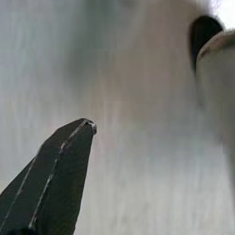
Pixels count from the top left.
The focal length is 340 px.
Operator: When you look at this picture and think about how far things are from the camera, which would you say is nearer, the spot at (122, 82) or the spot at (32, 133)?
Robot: spot at (122, 82)
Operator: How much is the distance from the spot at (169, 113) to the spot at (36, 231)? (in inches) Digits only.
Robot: 21.0
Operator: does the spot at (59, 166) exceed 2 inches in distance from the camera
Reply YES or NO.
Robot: YES.
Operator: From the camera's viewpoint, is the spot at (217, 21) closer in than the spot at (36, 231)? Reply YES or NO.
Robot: NO.
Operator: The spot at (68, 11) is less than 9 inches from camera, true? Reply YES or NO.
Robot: NO.
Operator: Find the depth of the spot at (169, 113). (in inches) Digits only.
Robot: 23.4
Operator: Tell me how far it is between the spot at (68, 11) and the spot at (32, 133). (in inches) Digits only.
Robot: 9.9
